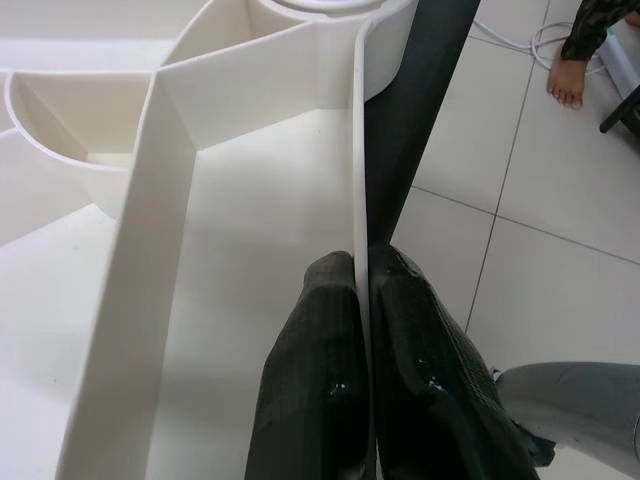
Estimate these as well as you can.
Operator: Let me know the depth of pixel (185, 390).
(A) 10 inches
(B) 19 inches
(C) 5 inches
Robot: (C)
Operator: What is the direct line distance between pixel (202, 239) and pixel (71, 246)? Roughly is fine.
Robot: 2 inches.
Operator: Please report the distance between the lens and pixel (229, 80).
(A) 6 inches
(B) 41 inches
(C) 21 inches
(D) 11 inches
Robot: (A)
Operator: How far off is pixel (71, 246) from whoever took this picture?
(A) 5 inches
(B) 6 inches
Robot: (B)
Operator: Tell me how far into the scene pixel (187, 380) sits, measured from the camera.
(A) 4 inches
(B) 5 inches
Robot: (B)
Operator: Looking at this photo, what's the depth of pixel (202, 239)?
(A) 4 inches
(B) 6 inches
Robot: (B)
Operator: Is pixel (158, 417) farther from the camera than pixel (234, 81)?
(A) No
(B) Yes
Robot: (A)
